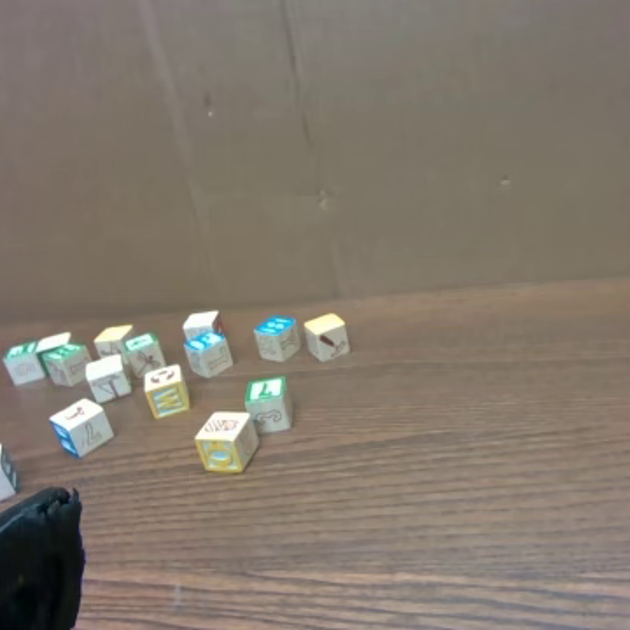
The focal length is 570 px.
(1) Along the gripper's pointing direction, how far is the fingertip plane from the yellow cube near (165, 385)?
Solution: Roughly 33.0cm.
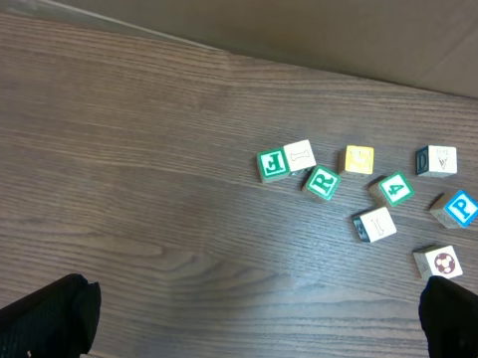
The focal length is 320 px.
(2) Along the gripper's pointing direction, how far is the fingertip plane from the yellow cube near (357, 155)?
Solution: Roughly 26.1cm.
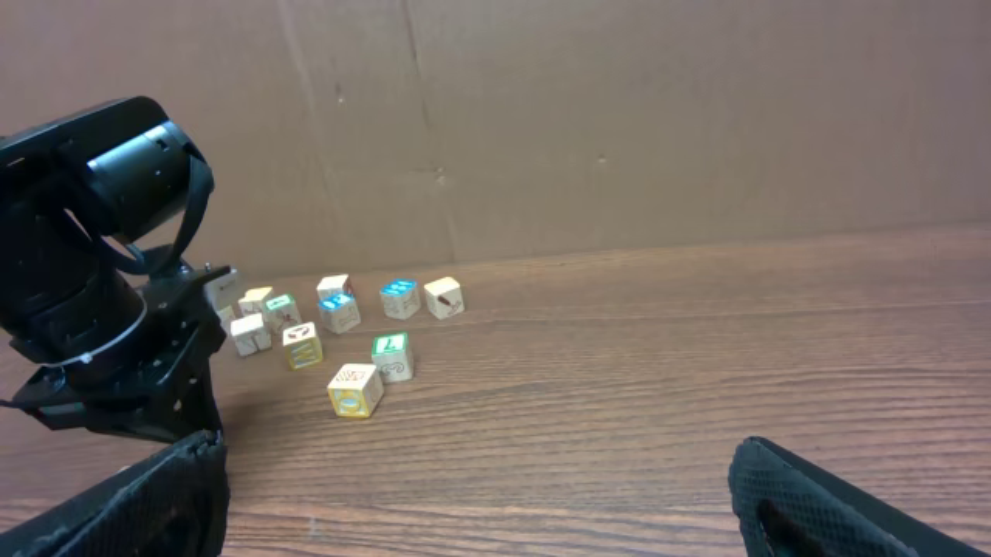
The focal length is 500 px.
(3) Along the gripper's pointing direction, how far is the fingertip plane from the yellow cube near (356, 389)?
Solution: Roughly 24.5cm.
